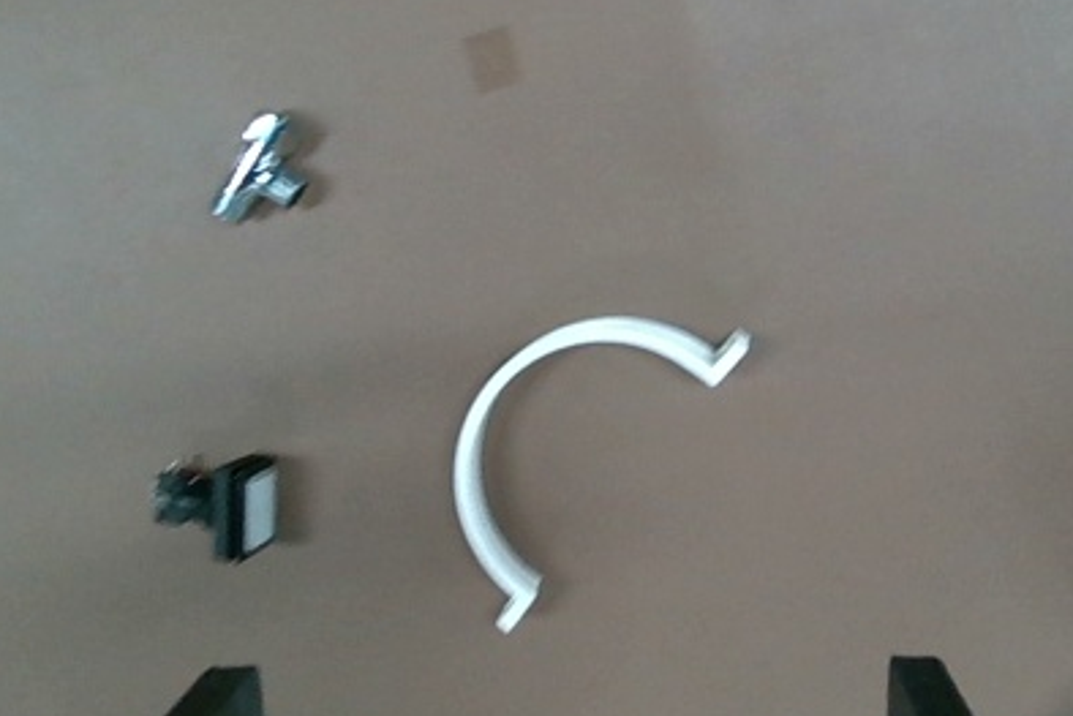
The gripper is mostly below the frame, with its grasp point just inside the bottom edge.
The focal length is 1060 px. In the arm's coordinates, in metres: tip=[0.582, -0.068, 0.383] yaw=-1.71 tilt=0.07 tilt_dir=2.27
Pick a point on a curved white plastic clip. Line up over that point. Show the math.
Curved white plastic clip: pixel (679, 347)
Going straight down, the gripper lands at: (663, 299)
Gap right in the picture ≈ 0.008 m
Gap up in the picture ≈ -0.022 m
Picture right, in the arm's axes = (cos(yaw), sin(yaw)) = (cos(-1.71), sin(-1.71)) = (-0.139, -0.990)
Picture up, in the arm's axes = (-sin(yaw), cos(yaw)) = (0.990, -0.139)
Move = gap right * picture right + gap up * picture up = 0.008 * (-0.139, -0.990) + (-0.022) * (0.990, -0.139) = (-0.023, -0.005) m
New position = tip + move = (0.582, -0.068) + (-0.023, -0.005) = (0.559, -0.073) m
Distance to move = sqrt((-0.023)^2 + (-0.005)^2) = 0.024 m
Lined up before the move (within 0.02 m)? 0.024 >= 0.02, so no
